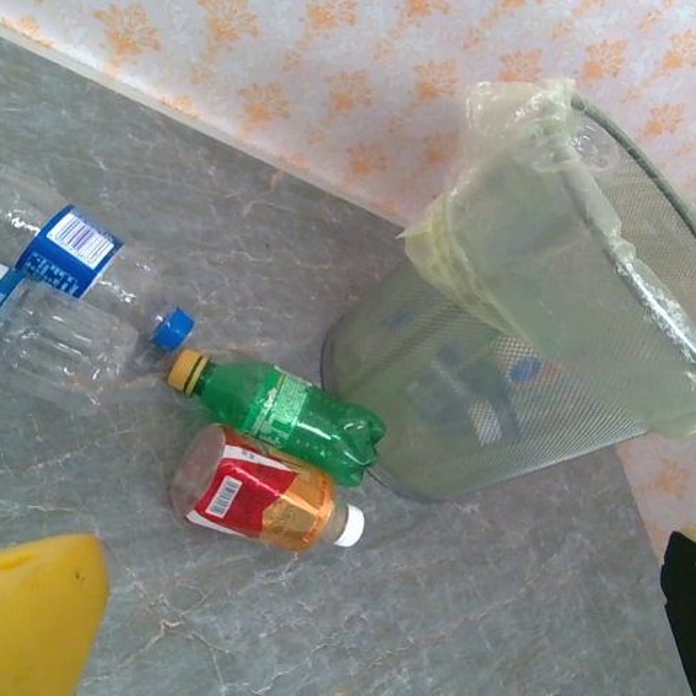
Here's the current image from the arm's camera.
To get the blue-capped bottle seen at (13, 216) centred in the shot as soon as possible, should the camera turn left or right? Format: JSON
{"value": "left"}
Poking the blue cap seen at (179, 325) so it drifts away from the blue-capped bottle seen at (13, 216): left or right side, as the camera sees it? Format: JSON
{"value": "left"}
Would it be wrong to say the blue cap seen at (179, 325) is in the left half of the picture? Format: JSON
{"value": "no"}
